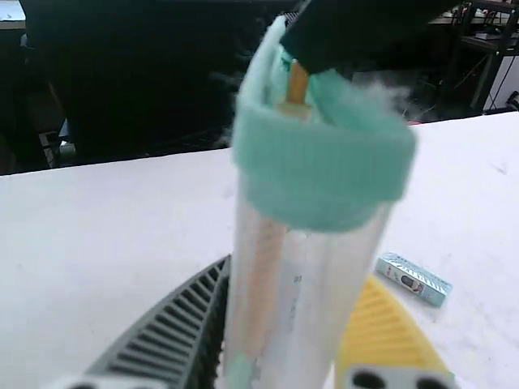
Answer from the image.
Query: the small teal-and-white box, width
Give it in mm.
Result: 21 mm
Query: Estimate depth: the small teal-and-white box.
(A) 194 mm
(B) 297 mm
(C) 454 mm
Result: (B) 297 mm
